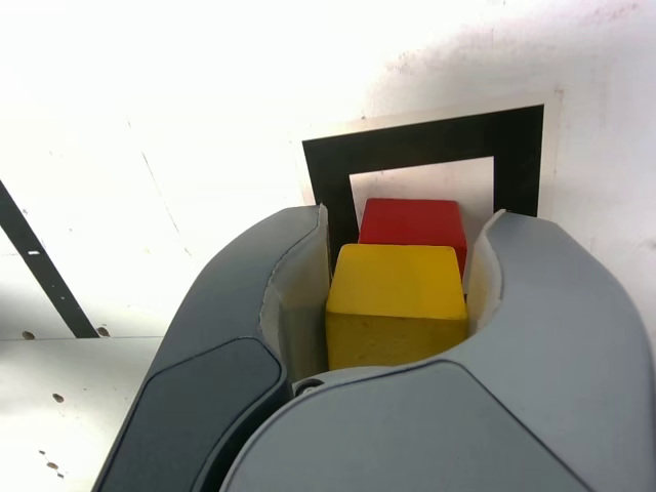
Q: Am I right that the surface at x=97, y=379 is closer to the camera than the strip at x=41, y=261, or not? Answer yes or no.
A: no
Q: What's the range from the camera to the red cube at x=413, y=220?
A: I'd estimate 162 millimeters.
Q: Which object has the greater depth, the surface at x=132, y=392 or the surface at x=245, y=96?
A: The surface at x=132, y=392 is more distant.
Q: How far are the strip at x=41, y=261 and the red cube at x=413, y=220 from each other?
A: Roughly 224 millimeters.
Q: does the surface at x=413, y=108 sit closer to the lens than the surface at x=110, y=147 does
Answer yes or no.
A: yes
